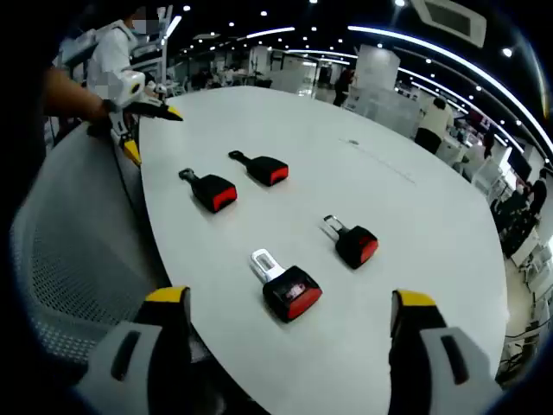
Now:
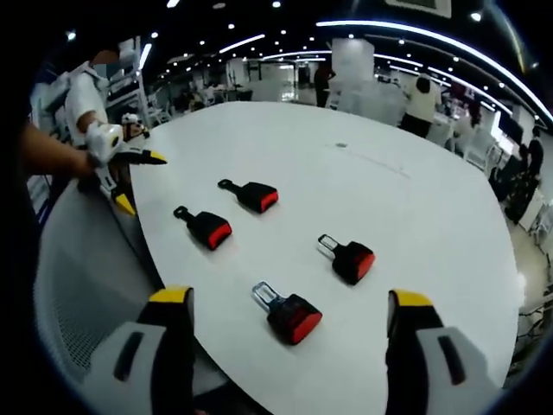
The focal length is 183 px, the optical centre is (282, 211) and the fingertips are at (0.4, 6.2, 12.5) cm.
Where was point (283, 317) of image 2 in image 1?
[280, 289]
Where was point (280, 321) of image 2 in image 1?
[276, 293]
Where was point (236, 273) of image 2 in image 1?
[235, 238]
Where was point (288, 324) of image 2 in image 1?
[284, 297]
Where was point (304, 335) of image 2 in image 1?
[301, 312]
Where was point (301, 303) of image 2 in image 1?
[301, 276]
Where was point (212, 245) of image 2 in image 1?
[214, 207]
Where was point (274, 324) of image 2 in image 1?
[269, 296]
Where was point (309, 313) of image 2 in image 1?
[309, 287]
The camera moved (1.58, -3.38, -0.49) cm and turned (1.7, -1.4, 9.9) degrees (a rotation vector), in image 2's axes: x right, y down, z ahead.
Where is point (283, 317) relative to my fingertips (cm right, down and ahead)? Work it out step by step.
Same point in image 1: (280, 289)
Lens distortion: too large to triangulate
Depth by eye: about 17.1 cm
Right of the camera: about 0.0 cm
Down from the camera: about 11.2 cm
Offset = (right, down, depth) - fingertips = (0.0, 11.2, 17.1) - (0.4, 6.2, 12.5) = (-0.4, 5.0, 4.6) cm
Would closing now pinch that exact spot? no
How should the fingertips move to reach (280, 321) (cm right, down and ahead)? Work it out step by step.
Same point in image 1: (276, 293)
Lens distortion: too large to triangulate
Depth by eye: about 17.0 cm
Right of the camera: about -0.3 cm
Down from the camera: about 11.6 cm
Offset = (right, down, depth) - fingertips = (-0.3, 11.6, 17.0) - (0.4, 6.2, 12.5) = (-0.7, 5.4, 4.5) cm
Would closing now pinch that exact spot? no
